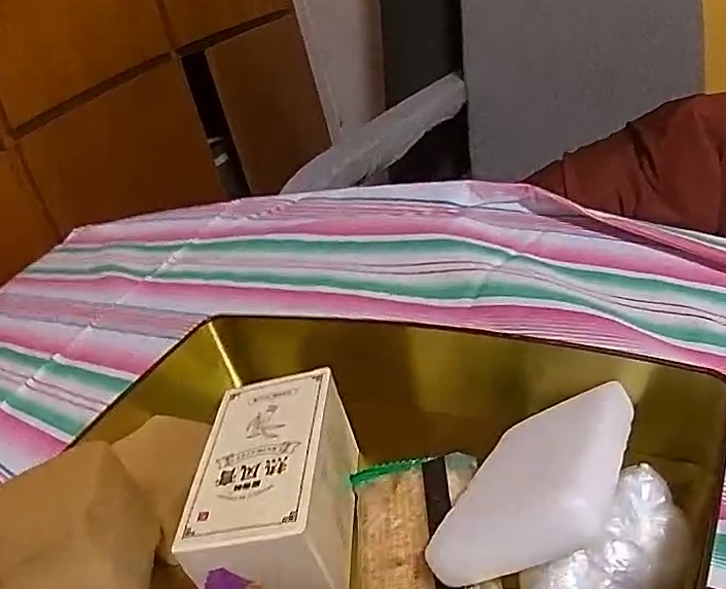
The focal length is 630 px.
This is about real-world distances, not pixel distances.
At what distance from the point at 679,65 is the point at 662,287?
606 mm

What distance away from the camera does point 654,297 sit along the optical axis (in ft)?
1.12

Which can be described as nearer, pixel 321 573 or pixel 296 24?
pixel 321 573

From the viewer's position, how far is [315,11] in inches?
54.14

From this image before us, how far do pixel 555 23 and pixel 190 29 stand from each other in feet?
2.19

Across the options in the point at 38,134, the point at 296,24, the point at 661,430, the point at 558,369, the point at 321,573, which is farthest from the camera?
the point at 296,24

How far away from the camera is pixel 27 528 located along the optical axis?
19.4 cm

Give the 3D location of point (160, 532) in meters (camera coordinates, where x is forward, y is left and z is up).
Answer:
(0.247, 0.089, -0.098)

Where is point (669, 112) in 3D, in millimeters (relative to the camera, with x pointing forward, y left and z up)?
(517, -271, 182)

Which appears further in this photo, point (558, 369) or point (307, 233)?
point (307, 233)

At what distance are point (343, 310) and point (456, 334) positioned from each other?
0.505 feet

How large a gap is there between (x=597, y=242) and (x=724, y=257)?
88 millimetres

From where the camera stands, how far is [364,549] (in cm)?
22.3

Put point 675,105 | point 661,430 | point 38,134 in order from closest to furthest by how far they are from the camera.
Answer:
point 661,430
point 675,105
point 38,134

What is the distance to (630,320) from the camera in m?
0.33

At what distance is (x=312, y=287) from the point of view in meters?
0.45

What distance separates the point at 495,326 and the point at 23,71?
2.861 feet

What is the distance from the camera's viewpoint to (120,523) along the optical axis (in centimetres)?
20.3

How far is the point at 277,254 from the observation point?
52.2cm

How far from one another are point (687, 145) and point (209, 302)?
41.5 centimetres

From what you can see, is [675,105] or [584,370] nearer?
[584,370]

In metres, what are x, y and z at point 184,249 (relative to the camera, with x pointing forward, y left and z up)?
(0.606, 0.174, 0.050)

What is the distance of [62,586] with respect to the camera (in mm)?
195
